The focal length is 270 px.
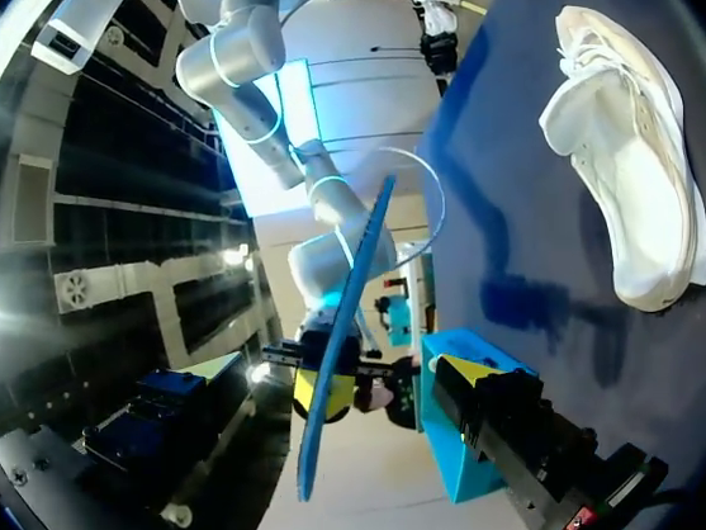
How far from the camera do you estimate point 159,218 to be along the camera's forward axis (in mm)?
3614

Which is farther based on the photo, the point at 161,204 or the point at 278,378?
the point at 278,378

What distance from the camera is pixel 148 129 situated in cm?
314.3

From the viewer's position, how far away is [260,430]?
4722 mm

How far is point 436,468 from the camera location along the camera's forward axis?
1657 millimetres

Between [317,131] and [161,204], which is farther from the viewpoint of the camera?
[161,204]

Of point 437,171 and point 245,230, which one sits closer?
point 437,171

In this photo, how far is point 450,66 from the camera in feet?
5.66

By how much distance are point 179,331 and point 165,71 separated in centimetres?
481.3

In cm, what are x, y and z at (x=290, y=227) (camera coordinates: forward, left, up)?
(221.8, 52.6, 31.6)

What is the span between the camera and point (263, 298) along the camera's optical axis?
6.39 meters

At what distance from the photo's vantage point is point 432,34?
152.9cm

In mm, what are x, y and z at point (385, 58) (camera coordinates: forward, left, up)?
(1896, -324, 1863)

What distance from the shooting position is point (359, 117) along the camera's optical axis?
2.04 m

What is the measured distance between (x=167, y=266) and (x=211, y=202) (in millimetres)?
1762

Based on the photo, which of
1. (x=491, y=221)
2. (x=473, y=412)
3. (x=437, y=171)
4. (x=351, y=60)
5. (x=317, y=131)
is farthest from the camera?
(x=351, y=60)

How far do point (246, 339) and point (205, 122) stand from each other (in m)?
4.96

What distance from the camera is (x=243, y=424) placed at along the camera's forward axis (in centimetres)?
474.7

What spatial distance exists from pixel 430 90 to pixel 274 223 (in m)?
1.85

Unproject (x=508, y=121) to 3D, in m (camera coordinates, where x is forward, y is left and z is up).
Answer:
(0.359, -0.275, 0.246)

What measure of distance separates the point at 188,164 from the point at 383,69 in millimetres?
4170

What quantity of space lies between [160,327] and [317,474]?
3.40 meters

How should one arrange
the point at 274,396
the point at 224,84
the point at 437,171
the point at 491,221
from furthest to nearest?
1. the point at 274,396
2. the point at 437,171
3. the point at 491,221
4. the point at 224,84
